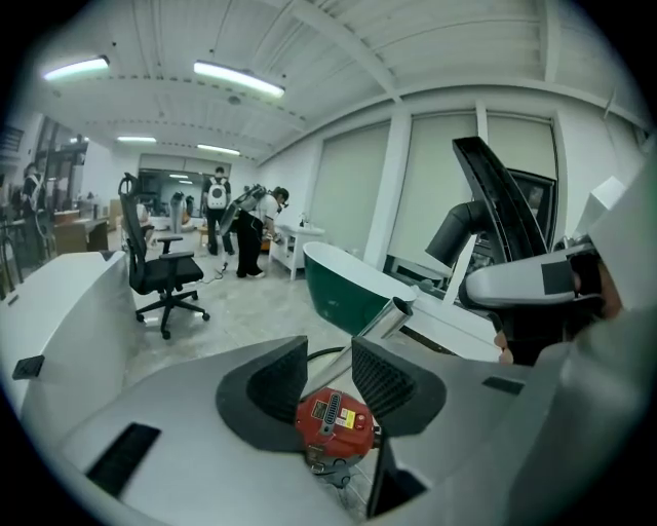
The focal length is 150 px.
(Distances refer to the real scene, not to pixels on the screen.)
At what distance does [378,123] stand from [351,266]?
2.10m

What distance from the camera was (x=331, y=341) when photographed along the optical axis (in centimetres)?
122.4

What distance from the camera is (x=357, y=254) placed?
206.0cm

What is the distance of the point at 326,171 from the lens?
2540mm

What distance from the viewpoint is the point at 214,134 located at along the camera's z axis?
2758 mm

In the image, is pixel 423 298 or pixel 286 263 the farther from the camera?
pixel 286 263

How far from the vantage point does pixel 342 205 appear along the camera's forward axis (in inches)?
90.53

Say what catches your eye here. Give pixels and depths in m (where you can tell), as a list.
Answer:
- green bathtub (349, 289): 1.238 m
- shiny metal wand (394, 314): 0.159 m
- office chair (159, 271)

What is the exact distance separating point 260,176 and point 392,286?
5.21 metres

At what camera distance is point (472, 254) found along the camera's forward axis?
1.19 meters

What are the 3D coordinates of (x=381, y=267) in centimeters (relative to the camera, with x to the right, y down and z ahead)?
(61.9, 10.3, 185.5)

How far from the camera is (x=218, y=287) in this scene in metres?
1.59

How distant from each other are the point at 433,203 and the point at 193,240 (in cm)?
467.9

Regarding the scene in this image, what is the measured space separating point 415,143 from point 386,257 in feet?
4.76

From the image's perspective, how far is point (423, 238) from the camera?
4.938ft

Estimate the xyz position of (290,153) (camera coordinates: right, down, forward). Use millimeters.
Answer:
(-980, -2525, 3220)

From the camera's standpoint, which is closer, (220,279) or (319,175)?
(220,279)

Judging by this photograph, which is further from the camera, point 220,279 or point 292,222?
point 292,222
